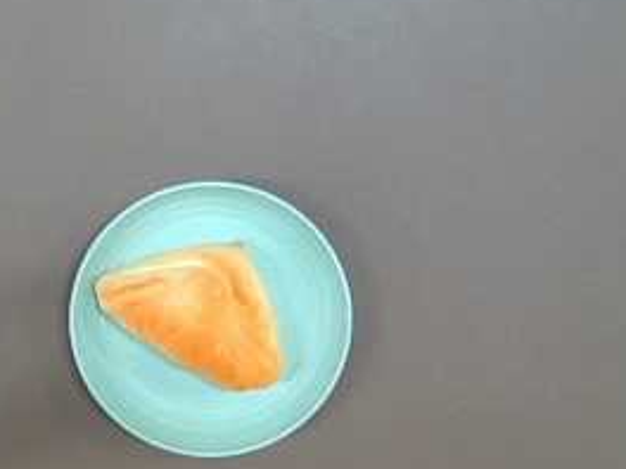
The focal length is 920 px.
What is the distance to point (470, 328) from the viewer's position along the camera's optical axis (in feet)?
2.296

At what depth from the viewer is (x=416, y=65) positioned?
670 millimetres

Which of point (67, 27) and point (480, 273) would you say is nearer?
point (67, 27)

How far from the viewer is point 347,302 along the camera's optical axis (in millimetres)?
667

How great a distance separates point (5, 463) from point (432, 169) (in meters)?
0.384

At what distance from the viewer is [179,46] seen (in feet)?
2.109

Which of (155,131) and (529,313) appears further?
(529,313)

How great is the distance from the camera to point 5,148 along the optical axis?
63.3 centimetres

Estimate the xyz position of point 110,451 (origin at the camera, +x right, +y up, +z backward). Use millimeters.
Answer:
(-152, -163, -671)

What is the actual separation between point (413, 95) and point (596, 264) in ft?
0.606

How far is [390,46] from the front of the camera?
0.665 m

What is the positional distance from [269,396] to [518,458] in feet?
0.645

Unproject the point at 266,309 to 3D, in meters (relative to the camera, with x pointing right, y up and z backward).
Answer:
(-0.034, -0.053, -0.656)

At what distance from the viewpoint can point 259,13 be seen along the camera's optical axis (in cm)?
64.9

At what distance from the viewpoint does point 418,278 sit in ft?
2.262

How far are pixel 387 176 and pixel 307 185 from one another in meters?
0.059

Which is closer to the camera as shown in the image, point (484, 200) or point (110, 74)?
point (110, 74)

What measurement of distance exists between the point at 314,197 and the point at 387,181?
0.179 feet

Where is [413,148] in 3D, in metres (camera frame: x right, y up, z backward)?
(0.070, 0.062, -0.677)

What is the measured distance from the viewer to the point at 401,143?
0.675 meters

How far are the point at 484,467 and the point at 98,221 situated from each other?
345mm
